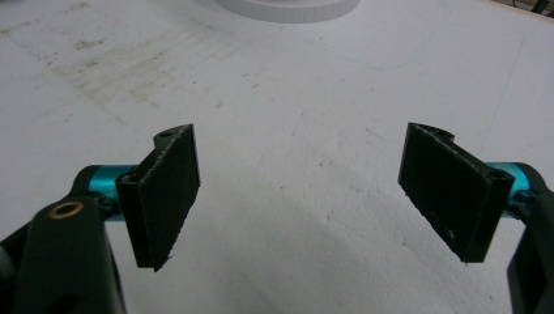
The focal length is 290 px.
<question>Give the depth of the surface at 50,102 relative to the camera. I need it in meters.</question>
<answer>0.19 m.</answer>
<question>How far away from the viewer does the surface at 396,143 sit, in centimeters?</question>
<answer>17 cm.</answer>
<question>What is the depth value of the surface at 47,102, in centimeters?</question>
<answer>19 cm.</answer>
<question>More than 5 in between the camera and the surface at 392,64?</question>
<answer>Yes.</answer>
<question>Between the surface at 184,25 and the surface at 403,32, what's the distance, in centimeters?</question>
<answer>20 cm.</answer>
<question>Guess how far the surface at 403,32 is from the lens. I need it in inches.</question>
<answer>10 in.</answer>
